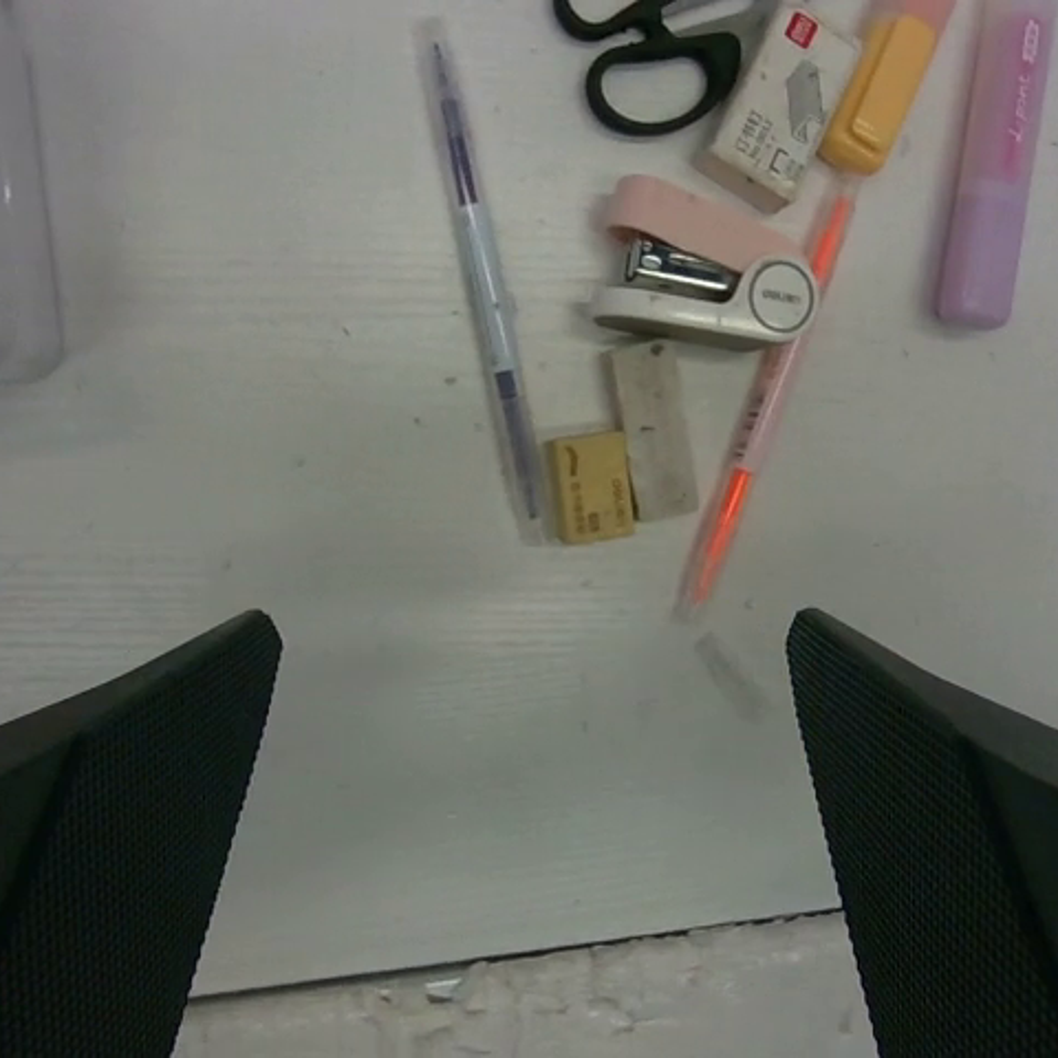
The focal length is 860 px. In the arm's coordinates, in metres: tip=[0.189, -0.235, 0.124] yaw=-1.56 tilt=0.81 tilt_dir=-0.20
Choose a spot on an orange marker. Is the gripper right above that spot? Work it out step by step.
Orange marker: at (770, 391)
Spot straight below the gripper: (452, 594)
Error right in the picture ≈ 0.101 m
Error up in the picture ≈ 0.065 m
Picture right, in the arm's axes = (cos(yaw), sin(yaw)) = (cos(-1.56), sin(-1.56)) = (0.011, -1.000)
Picture up, in the arm's axes = (-sin(yaw), cos(yaw)) = (1.000, 0.011)
Move = error right × picture right + error up × picture up = 0.101 × (0.011, -1.000) + 0.065 × (1.000, 0.011) = (0.066, -0.100) m
New position = tip + move = (0.189, -0.235) + (0.066, -0.100) = (0.255, -0.335) m
Distance to move = √(0.066² + (-0.100)²) = 0.120 m
Lined up (within 0.02 m)? 0.120 ≥ 0.02, so no
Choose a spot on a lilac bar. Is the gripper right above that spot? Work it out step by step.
Lilac bar: at (1017, 38)
Spot straight below the gripper: (452, 594)
Error right in the picture ≈ 0.183 m
Error up in the picture ≈ 0.182 m
Picture right, in the arm's axes = (cos(yaw), sin(yaw)) = (cos(-1.56), sin(-1.56)) = (0.011, -1.000)
Picture up, in the arm's axes = (-sin(yaw), cos(yaw)) = (1.000, 0.011)
Move = error right × picture right + error up × picture up = 0.183 × (0.011, -1.000) + 0.182 × (1.000, 0.011) = (0.184, -0.181) m
New position = tip + move = (0.189, -0.235) + (0.184, -0.181) = (0.373, -0.416) m
Distance to move = √(0.184² + (-0.181)²) = 0.258 m
Lined up (within 0.02 m)? 0.258 ≥ 0.02, so no
